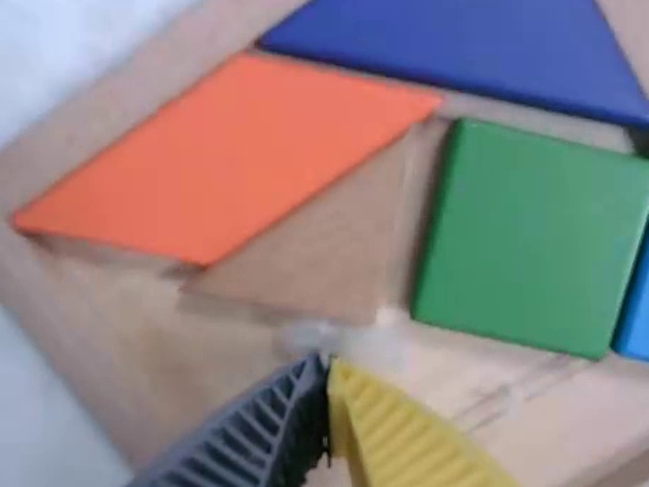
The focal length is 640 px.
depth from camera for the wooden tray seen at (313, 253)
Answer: 11.2 centimeters.
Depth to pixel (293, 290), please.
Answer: 11.3 centimeters.
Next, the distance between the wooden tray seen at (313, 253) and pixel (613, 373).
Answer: 6.1 centimeters.
